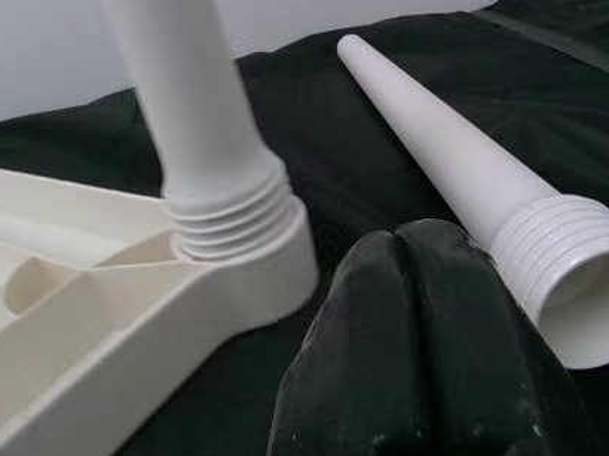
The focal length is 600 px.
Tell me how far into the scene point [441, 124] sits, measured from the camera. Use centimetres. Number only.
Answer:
24.8
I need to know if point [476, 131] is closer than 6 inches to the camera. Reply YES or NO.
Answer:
NO.
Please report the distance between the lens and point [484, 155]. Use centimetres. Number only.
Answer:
21.8
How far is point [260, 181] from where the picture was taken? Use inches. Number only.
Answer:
8.2
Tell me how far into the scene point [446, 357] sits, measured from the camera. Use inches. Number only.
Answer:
2.4
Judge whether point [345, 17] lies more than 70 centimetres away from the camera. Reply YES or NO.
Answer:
NO.
